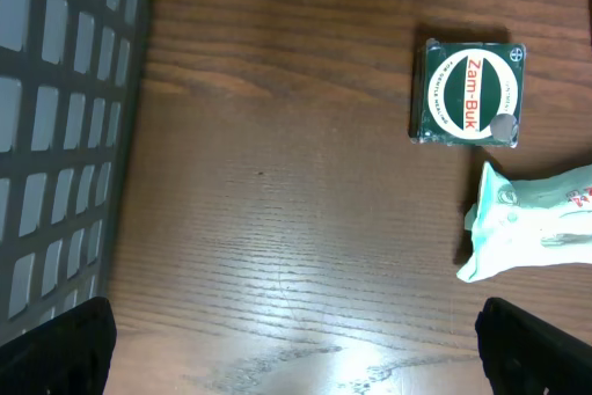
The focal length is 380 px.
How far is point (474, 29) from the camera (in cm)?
25.2
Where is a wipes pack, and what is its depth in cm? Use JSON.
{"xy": [574, 217], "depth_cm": 22.4}
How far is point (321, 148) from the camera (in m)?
0.267
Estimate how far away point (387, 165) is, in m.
0.265
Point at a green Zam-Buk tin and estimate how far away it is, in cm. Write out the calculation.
Position in the image: (468, 83)
Opposite edges: (464, 143), (471, 43)
Apparent size = sqrt((471 - 464)**2 + (143 - 43)**2) = 100 px
Physical size ~ 6.2 cm
Distance = focal length * physical size / apparent size = 380 * 6.2 / 100 = 23.6 cm
